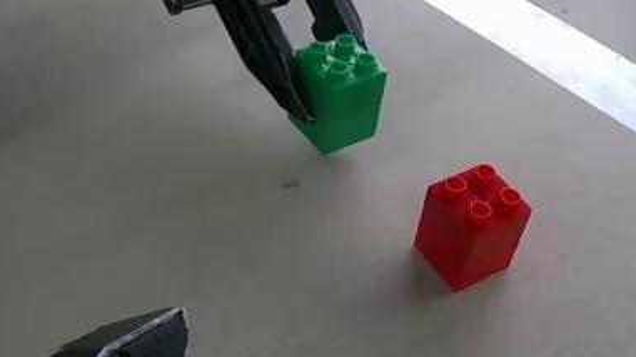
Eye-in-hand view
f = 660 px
Operator: From the camera's viewpoint, would 'go left of the green cube at (343, 74)' be a good hint for finding the red cube at (473, 224)? Return JSON.
Robot: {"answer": "no"}
Operator: Two claims: the green cube at (343, 74) is to the left of the red cube at (473, 224), or the green cube at (343, 74) is to the right of the red cube at (473, 224), from the camera's view. Which direction appears in the false claim: left or right? Return JSON.
Robot: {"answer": "right"}
